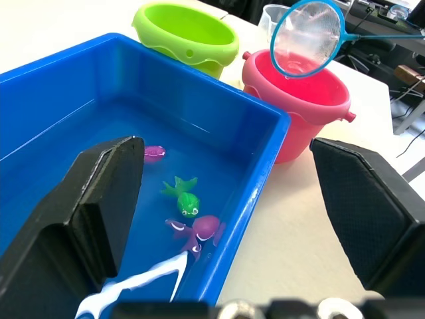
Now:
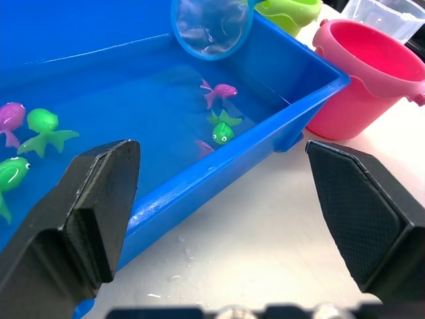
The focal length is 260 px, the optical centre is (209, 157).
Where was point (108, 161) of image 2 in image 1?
on the gripper
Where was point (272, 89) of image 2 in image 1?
[215, 136]
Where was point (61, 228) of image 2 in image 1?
on the gripper
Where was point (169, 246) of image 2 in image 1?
out of view
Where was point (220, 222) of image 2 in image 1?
hidden
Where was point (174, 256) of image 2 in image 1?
out of view
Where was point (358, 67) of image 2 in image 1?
[293, 103]
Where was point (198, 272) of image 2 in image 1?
out of view
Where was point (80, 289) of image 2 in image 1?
on the gripper
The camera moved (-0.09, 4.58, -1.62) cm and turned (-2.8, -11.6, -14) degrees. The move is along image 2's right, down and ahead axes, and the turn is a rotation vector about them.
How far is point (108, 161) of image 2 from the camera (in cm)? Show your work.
Same point in image 1: it moves with the camera, so can't triangulate
Depth by eye ≈ 7.0 cm
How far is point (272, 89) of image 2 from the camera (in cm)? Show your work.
Same point in image 1: (215, 136)
Lens distortion: small
Without the rotation = (215, 136) rotated by (2.8, 11.6, 14) degrees = (275, 131)
Shift in y = 131 - 89 = 42 px
Pixels from centre = 131 - 157 = -26 px
Depth = (focal length * move down - pixels from centre * move ahead) / shift = (260 * 4.58 - (-26) * (-1.62)) / 42 = (1190.8 - 42.12) / 42 = 1148.68 / 42 = 27.3 cm
